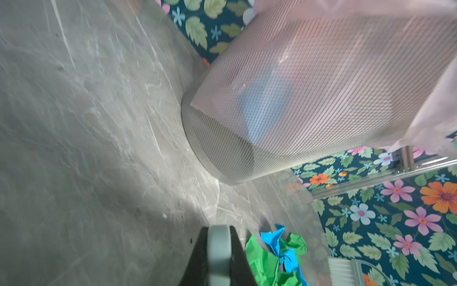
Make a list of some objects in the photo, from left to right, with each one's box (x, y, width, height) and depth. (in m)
mesh trash can: [182, 5, 275, 179]; 0.181 m
green crumpled wrapper: [245, 233, 62, 53]; 0.275 m
blue crumpled wrapper: [260, 225, 49, 61]; 0.307 m
white brush: [328, 257, 64, 29]; 0.297 m

